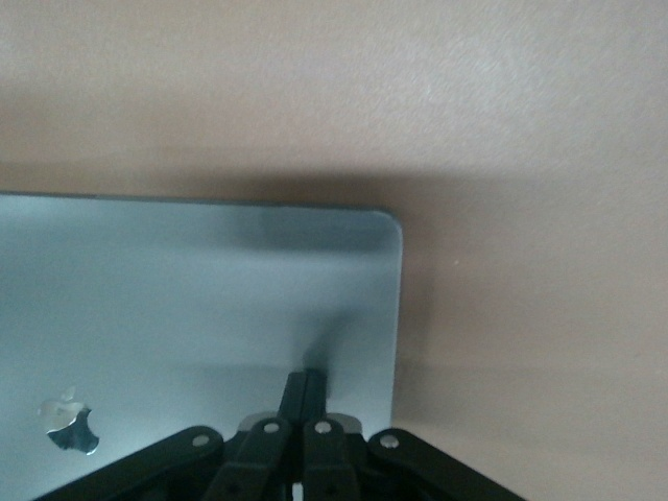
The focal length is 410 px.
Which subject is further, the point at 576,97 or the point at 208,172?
the point at 208,172

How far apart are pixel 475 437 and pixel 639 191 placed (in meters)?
0.12

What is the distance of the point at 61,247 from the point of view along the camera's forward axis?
0.555ft

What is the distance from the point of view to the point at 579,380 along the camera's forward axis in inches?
6.29

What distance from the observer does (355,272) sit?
153mm

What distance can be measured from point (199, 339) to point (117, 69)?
0.371ft

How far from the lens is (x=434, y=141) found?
146mm

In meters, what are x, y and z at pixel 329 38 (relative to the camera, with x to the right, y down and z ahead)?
(-0.003, -0.076, 0.142)

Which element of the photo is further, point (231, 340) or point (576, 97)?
point (231, 340)

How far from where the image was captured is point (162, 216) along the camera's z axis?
159 mm

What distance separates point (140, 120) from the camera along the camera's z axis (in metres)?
0.16

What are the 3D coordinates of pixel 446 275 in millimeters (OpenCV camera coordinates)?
(43, 9, 157)

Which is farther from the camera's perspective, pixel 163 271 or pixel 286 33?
pixel 163 271

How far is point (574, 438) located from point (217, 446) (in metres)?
0.15

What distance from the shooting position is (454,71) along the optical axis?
0.456 feet

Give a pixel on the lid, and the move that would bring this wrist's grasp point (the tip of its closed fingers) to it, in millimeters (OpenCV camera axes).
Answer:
[187,303], offset (-51, -39, 3)

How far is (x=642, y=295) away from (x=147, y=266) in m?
0.19

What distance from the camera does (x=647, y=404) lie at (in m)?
0.16
